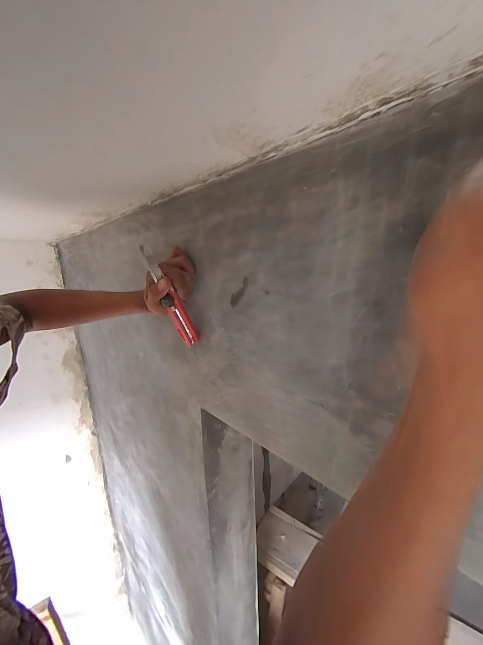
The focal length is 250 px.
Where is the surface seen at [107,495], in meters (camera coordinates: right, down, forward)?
(-0.655, 0.844, 1.215)

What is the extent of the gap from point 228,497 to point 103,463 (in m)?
0.921

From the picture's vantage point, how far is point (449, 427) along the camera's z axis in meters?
0.113

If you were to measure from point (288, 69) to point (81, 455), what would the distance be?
4.760 feet

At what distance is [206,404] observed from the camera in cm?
45.6

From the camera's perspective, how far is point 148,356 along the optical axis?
1.972 feet

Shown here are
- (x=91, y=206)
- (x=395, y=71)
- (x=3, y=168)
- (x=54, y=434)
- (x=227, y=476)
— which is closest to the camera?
(x=395, y=71)

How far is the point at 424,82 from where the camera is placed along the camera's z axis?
16.6 cm

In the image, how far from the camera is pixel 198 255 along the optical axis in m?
0.398

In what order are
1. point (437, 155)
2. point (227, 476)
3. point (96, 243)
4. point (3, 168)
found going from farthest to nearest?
point (96, 243) > point (227, 476) > point (3, 168) > point (437, 155)

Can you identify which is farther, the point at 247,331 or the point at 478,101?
the point at 247,331

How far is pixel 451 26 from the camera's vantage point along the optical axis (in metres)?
0.125

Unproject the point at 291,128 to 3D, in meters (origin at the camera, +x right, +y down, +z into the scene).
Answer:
(0.044, -0.169, 0.216)

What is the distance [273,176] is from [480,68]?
166 mm

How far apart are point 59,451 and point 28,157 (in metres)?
1.201

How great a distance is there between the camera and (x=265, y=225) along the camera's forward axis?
0.969 ft

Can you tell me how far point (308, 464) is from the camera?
31.8 cm

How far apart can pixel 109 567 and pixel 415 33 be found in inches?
76.63

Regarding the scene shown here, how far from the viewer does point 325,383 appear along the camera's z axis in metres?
0.277

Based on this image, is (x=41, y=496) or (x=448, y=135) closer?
(x=448, y=135)

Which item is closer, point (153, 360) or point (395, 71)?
point (395, 71)

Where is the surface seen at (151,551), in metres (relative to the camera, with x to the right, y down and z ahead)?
(-0.323, 0.825, 0.895)

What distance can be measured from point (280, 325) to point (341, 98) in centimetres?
21.0
